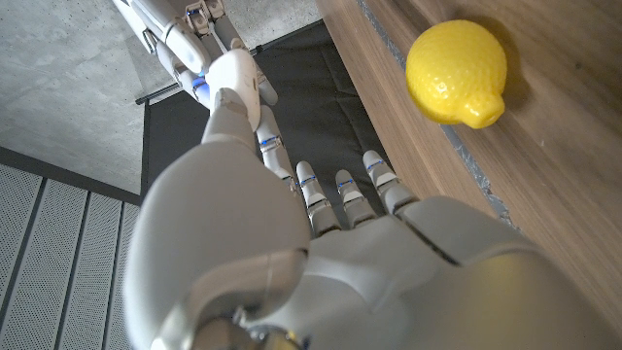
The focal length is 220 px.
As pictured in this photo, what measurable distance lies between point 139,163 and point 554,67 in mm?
1582

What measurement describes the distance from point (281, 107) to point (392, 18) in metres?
0.460

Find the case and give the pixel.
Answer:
[233, 80]

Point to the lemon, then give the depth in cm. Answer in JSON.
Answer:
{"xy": [457, 72], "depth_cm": 13.9}

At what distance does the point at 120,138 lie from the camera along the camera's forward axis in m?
1.077

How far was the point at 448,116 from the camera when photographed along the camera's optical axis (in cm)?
15.6

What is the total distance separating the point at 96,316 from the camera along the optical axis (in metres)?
1.059

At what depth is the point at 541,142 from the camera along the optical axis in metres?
0.141

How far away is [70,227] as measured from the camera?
1.088 meters

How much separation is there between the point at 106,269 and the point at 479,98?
1.631 metres

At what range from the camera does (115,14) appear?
694mm

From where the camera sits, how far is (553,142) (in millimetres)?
134

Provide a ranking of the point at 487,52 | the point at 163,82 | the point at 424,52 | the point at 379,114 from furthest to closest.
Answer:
the point at 163,82, the point at 379,114, the point at 424,52, the point at 487,52

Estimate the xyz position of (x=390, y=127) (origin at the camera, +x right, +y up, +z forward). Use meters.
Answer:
(0.170, 0.098, 0.436)

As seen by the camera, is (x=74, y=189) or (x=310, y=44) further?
(x=74, y=189)

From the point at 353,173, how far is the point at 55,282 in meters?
1.398

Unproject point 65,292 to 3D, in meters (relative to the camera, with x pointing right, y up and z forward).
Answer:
(-1.107, -0.471, 0.996)

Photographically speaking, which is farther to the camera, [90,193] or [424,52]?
[90,193]

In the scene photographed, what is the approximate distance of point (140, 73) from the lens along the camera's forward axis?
0.855m
